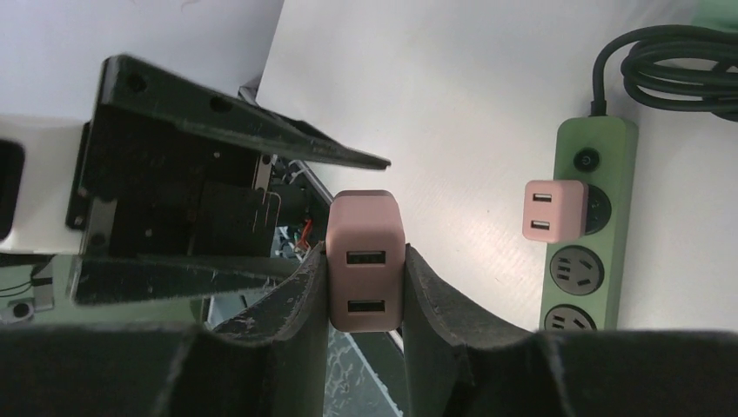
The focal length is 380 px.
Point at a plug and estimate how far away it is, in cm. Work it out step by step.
Position in the image: (554, 206)
Edge pixels: (553, 243), (557, 179)
Span in pixels = sqrt((557 - 553)^2 + (243 - 179)^2) = 64 px
True span: about 4.0 cm
Depth = focal length * true span / span in pixels = 380 * 4.0 / 64 = 23.8 cm
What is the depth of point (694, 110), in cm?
22.8
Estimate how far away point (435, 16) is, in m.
0.39
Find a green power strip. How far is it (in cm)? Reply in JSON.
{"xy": [598, 139], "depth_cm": 25.7}
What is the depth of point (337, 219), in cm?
12.3
